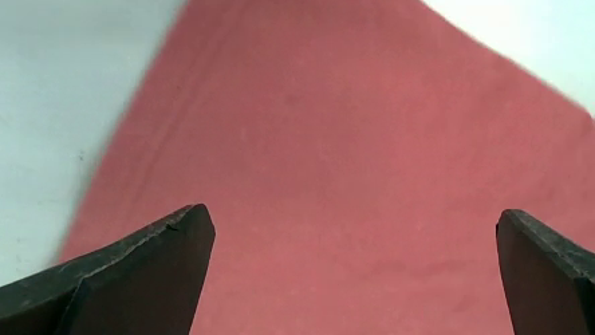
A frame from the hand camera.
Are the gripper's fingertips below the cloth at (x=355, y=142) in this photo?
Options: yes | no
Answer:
yes
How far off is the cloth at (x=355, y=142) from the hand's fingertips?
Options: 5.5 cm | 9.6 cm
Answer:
9.6 cm
